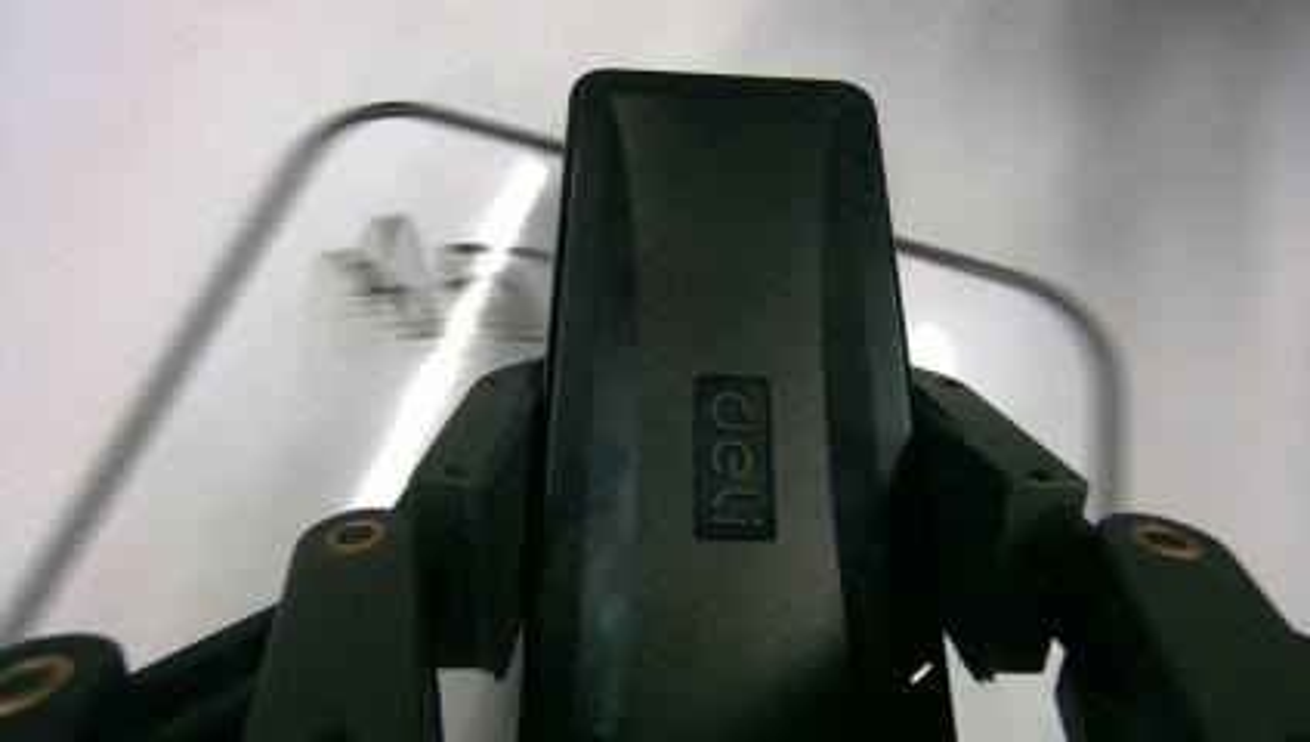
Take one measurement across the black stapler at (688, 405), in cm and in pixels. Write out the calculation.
Physical size ≈ 4.3 cm
Edges: (548, 405), (909, 405)
Apparent size = 909 − 548 = 361 px
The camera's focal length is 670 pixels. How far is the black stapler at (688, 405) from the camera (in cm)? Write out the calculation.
Depth = focal length × physical size ÷ apparent size = 670 × 4.3 ÷ 361 = 8.0 cm
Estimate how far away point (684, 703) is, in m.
0.067
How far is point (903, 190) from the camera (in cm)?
14.4
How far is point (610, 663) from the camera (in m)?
0.068
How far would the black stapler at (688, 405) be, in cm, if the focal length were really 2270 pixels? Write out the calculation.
Depth = focal length × physical size ÷ apparent size = 2270 × 4.3 ÷ 361 = 27.0 cm
